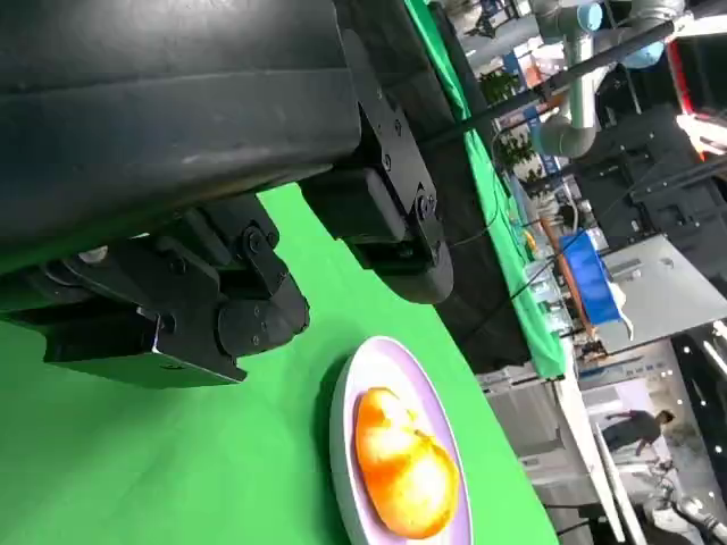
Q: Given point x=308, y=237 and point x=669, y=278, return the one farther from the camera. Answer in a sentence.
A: Point x=669, y=278 sits farther back.
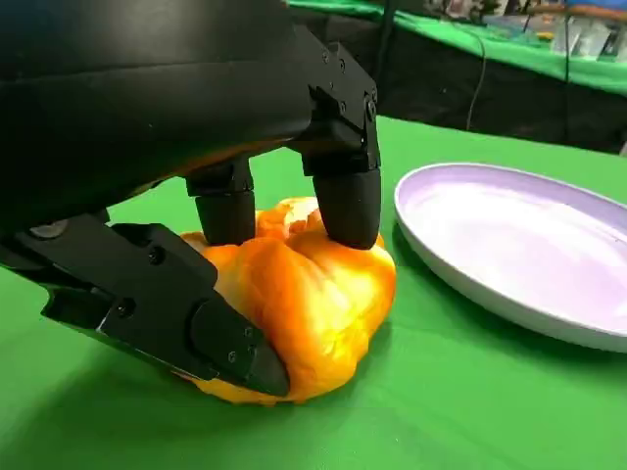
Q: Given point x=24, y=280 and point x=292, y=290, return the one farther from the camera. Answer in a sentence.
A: Point x=24, y=280 sits farther back.
